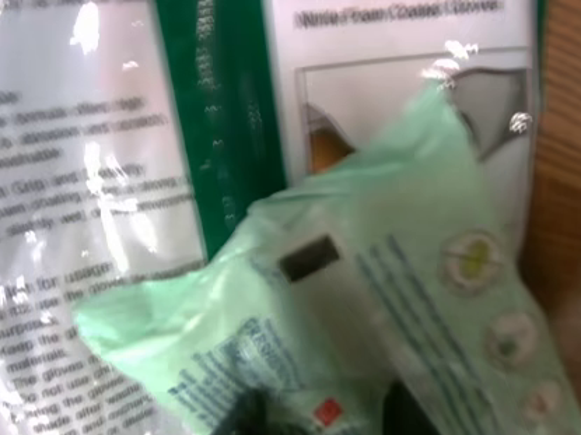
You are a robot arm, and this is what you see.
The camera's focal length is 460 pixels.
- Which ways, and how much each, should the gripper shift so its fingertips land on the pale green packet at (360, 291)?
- 0.3 inches to the right, 0.9 inches up and 0.4 inches forward.
